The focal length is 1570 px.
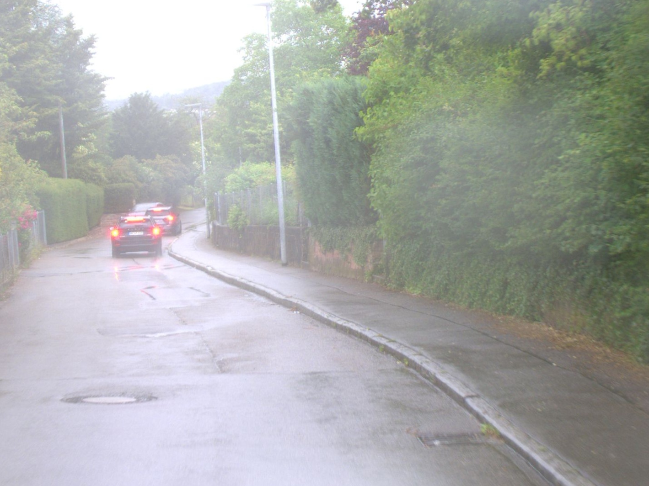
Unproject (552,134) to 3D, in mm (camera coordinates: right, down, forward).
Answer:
(2224, -1057, 15351)

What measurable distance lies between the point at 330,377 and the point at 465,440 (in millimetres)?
4366

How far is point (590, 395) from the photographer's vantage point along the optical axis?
1139 cm

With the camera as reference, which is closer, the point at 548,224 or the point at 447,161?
the point at 548,224

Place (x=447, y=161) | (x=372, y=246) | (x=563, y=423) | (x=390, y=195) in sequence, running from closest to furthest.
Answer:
(x=563, y=423) < (x=447, y=161) < (x=390, y=195) < (x=372, y=246)

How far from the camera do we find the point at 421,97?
23.0m

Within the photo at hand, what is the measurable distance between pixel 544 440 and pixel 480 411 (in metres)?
1.57

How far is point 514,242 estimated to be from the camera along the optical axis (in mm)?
17538

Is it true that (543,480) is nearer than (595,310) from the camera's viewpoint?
Yes

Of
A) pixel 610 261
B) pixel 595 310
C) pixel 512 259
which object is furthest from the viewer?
pixel 512 259

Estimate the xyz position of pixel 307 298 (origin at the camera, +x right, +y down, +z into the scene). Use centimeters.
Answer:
(-27, 87, 2485)

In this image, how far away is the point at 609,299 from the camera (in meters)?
14.1

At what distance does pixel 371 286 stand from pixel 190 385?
12332 mm

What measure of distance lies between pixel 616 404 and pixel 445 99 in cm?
1011

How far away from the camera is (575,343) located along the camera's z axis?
49.0ft

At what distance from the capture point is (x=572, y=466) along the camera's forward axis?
8753 mm

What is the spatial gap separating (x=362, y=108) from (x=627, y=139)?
50.6ft

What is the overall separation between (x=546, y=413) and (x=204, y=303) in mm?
15952

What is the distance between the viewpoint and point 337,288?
26.5 metres

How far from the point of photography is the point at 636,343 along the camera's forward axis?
1336 cm

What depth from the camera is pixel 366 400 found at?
12675 millimetres

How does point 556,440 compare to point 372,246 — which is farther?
point 372,246

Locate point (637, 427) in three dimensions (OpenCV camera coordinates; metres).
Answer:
(1.98, 1.16, 9.99)
